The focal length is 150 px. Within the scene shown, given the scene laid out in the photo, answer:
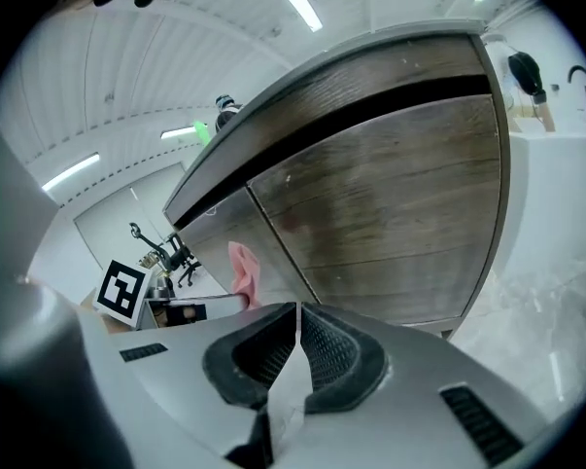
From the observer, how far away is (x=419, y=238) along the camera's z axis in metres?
0.176

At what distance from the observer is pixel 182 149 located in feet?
12.125

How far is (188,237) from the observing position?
0.417 metres

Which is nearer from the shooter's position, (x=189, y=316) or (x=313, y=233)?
(x=189, y=316)

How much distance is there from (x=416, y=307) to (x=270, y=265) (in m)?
0.346

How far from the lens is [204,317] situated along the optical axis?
15.1 centimetres

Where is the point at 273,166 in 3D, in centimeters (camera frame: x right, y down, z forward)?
(-2.9, -9.7, 20.1)

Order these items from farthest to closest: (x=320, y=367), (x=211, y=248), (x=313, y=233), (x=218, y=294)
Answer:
1. (x=218, y=294)
2. (x=211, y=248)
3. (x=313, y=233)
4. (x=320, y=367)

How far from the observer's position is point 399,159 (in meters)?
0.136

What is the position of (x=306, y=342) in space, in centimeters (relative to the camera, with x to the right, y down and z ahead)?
(1.0, 8.1, 9.6)

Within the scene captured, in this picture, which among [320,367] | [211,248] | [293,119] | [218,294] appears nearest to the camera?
[320,367]

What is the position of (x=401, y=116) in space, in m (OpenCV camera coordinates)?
(0.116, -0.127, 0.109)

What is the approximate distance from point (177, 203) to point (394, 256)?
0.509m

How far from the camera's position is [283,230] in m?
0.263

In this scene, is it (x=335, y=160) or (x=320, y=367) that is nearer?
(x=320, y=367)

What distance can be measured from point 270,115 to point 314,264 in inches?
10.01

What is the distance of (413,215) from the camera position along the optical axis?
16.4cm

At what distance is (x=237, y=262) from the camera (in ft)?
0.693

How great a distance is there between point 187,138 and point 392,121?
17.285 ft

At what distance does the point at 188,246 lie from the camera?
452mm

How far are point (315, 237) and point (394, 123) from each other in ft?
0.640

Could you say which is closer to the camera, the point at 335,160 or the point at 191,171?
the point at 335,160

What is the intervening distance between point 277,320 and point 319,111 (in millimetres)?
204
